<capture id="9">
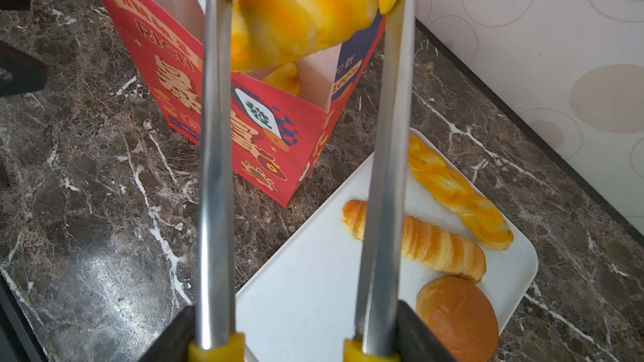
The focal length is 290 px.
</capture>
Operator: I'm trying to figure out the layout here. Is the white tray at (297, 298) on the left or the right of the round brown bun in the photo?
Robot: left
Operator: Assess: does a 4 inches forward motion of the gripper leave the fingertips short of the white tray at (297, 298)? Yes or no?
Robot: yes
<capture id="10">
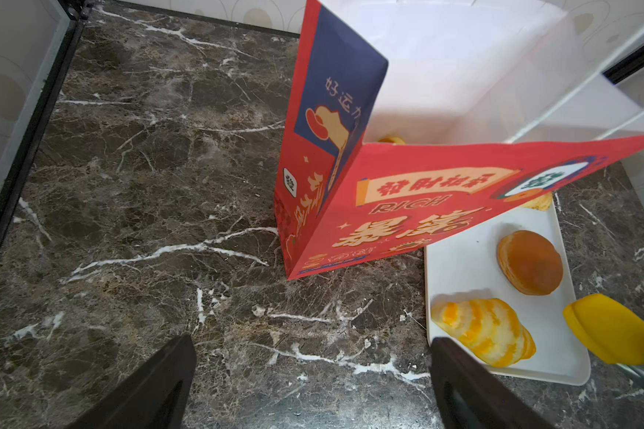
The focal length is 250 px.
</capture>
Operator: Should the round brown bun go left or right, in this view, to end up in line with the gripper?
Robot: left
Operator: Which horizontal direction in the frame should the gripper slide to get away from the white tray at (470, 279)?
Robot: left
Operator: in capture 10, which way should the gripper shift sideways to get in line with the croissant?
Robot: right
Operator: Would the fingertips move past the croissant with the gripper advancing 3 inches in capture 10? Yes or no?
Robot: no
